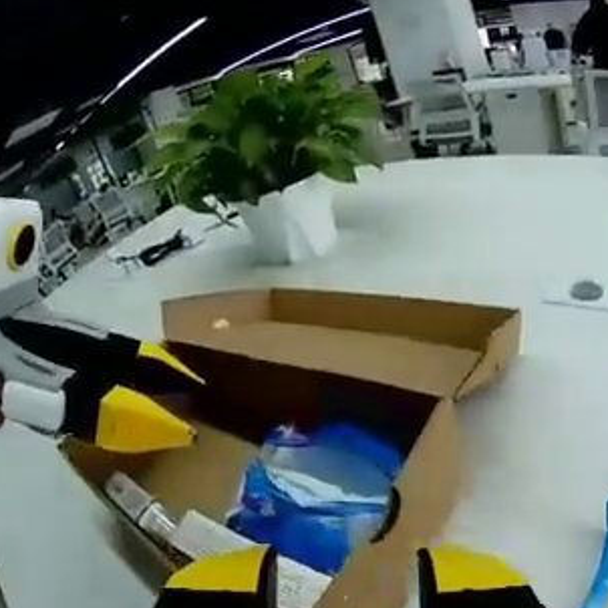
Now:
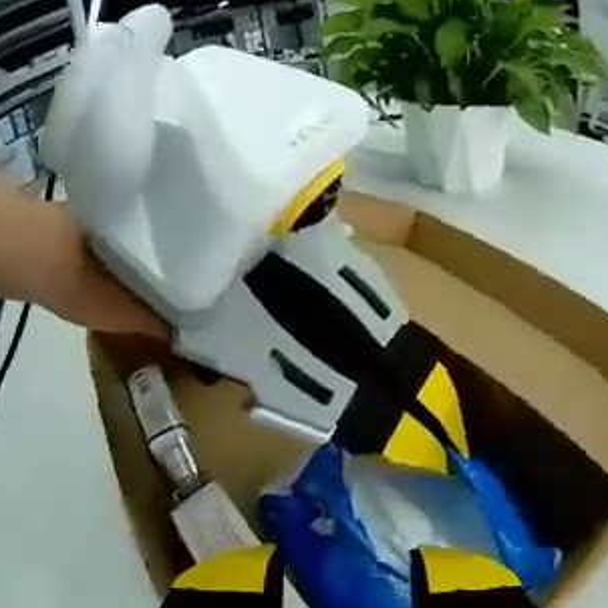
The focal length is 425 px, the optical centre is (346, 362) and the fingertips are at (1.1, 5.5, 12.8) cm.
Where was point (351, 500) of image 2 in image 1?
[277, 485]
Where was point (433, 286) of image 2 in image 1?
[299, 339]
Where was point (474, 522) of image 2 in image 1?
[364, 466]
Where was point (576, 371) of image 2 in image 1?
[398, 347]
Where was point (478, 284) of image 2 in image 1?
[329, 323]
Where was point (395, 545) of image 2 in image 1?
[315, 499]
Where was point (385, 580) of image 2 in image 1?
[318, 522]
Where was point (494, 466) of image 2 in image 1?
[357, 424]
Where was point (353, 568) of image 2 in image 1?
[295, 524]
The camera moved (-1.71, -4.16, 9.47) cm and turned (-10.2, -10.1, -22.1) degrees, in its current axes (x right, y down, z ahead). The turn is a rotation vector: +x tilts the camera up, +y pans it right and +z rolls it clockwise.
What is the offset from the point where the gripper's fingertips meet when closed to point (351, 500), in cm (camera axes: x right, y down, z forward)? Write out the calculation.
In image 1: (277, 485)
Lens distortion: small
With the camera's turn undone = (277, 485) rotated by (10.2, 10.1, 22.1) degrees = (327, 387)
Parallax in y = 387 − 500 = -113 px
Pixels from centre = 387 − 362 = 25 px
Depth = (focal length × move down − pixels from centre × move ahead) ÷ parallax = (425 × (-4.16) − 25 × 9.47) ÷ (-113) = (-1768 − 236.75) ÷ (-113) = -2004.75 ÷ (-113) = 17.7 cm
Right of the camera ≈ 0.2 cm
Down from the camera ≈ 6.0 cm
Offset = (right, down, depth) − fingertips = (0.2, 6.0, 17.7) − (1.1, 5.5, 12.8) = (-0.9, 0.5, 4.9) cm
If I closed now, would that point be between the fingertips? no
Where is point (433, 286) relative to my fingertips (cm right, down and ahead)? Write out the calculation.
In image 1: (299, 339)
Lens distortion: too large to triangulate
Estimated depth ≈ 32.1 cm
Right of the camera ≈ 6.7 cm
Down from the camera ≈ -5.9 cm
Offset = (right, down, depth) − fingertips = (6.7, -5.9, 32.1) − (1.1, 5.5, 12.8) = (5.6, -11.4, 19.3) cm
If I closed now, would that point be between the fingertips? no
